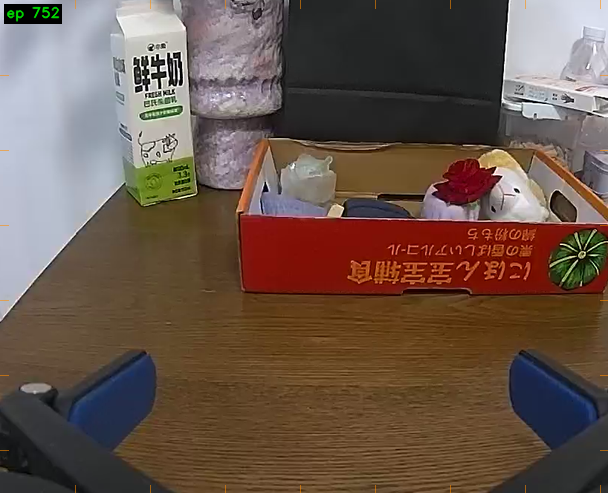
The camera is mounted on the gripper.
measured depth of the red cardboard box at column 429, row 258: 17 inches
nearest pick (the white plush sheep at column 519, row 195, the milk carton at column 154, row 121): the white plush sheep
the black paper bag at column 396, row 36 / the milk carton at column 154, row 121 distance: 11 inches
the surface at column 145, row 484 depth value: 3 inches
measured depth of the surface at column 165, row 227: 23 inches
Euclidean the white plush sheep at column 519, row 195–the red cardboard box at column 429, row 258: 5 inches
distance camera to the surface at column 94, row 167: 31 inches
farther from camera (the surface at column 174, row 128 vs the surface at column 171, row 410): the surface at column 174, row 128
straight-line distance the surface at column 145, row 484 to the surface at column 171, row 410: 11 inches
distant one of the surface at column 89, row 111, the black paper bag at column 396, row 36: the surface at column 89, row 111
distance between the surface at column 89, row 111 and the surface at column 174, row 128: 9 inches
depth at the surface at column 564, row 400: 4 inches
